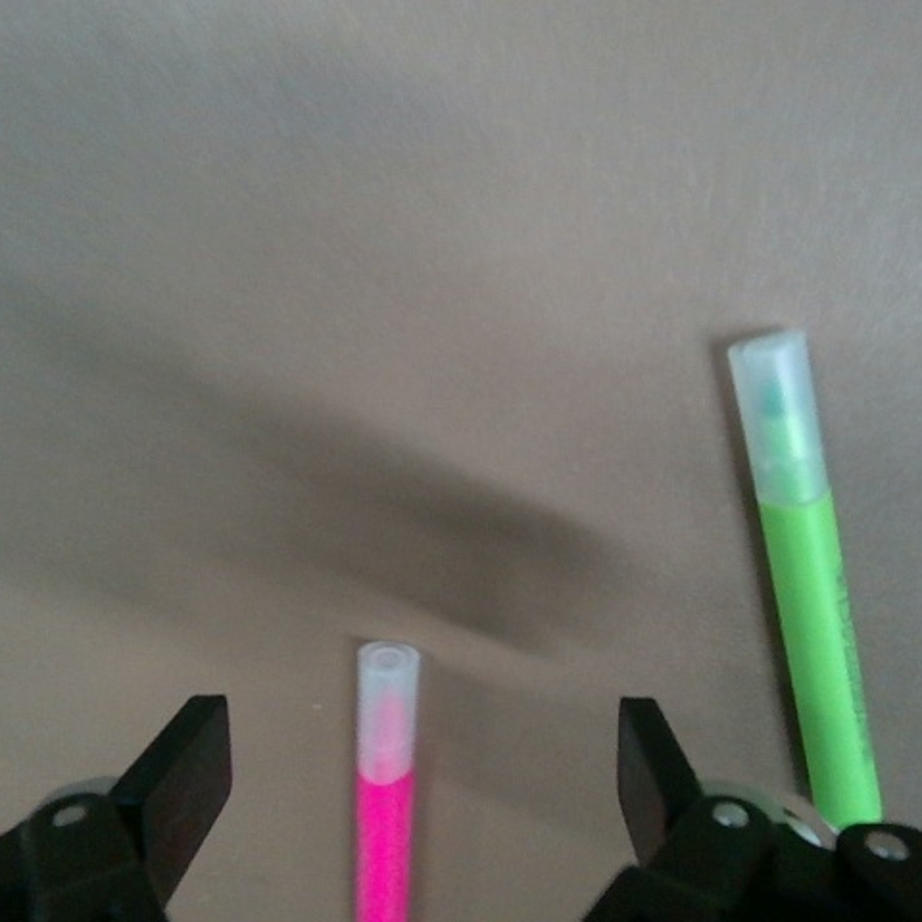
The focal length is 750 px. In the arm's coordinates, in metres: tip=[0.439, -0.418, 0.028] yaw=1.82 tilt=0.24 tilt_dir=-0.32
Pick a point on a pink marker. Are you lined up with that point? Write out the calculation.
Pink marker: at (385, 663)
Going straight down, the gripper lands at: (448, 666)
Offset right in the picture: about -0.016 m
Offset up in the picture: about 0.002 m
Picture right, in the arm's axes = (cos(yaw), sin(yaw)) = (cos(1.82), sin(1.82)) = (-0.247, 0.969)
Picture up, in the arm's axes = (-sin(yaw), cos(yaw)) = (-0.969, -0.247)
Move = offset right * picture right + offset up * picture up = -0.016 * (-0.247, 0.969) + 0.002 * (-0.969, -0.247) = (0.002, -0.016) m
Target = tip + move = (0.439, -0.418) + (0.002, -0.016) = (0.441, -0.434) m
Length of the move = sqrt(0.002^2 + (-0.016)^2) = 0.016 m
Lined up (within 0.02 m)? 0.016 < 0.02, so yes
